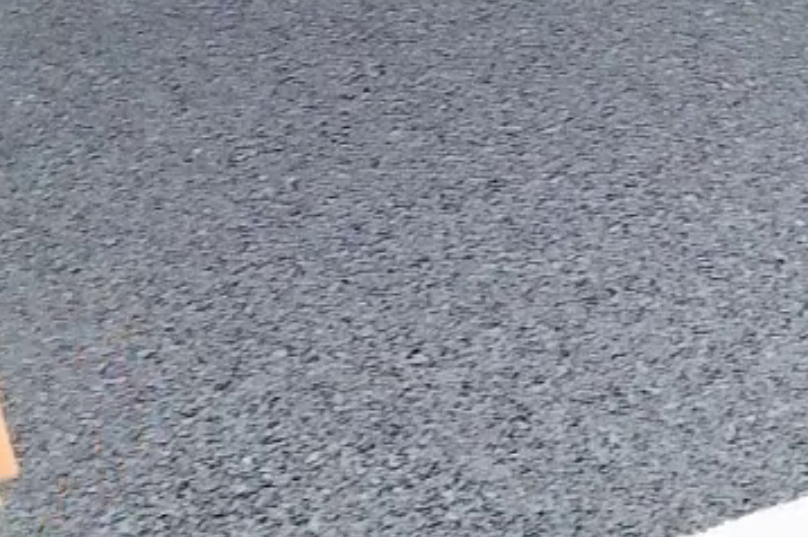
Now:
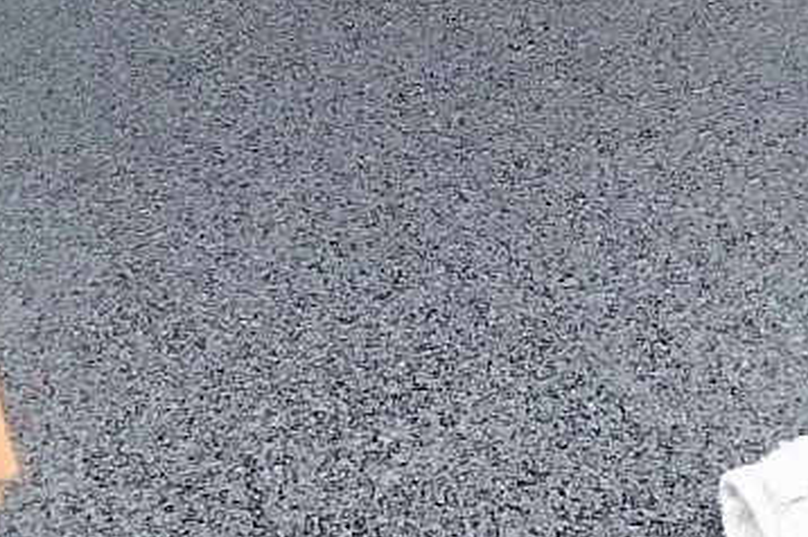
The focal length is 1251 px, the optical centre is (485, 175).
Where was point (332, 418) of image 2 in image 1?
[175, 531]
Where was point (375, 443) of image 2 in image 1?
out of view
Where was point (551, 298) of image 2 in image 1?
[398, 383]
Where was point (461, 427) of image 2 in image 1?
[309, 533]
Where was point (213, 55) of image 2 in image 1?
[36, 132]
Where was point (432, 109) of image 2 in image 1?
[263, 176]
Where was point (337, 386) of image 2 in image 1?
[178, 496]
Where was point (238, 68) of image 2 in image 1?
[62, 145]
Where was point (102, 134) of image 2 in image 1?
out of view
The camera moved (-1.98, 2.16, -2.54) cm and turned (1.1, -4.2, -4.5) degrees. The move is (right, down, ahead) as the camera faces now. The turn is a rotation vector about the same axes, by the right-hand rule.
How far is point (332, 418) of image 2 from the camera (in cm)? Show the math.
Match in image 1: (175, 531)
Lens distortion: too large to triangulate
Estimated depth: about 28.6 cm
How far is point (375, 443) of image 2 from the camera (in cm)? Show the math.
Match in image 1: out of view, so can't triangulate
Estimated depth: about 28.2 cm
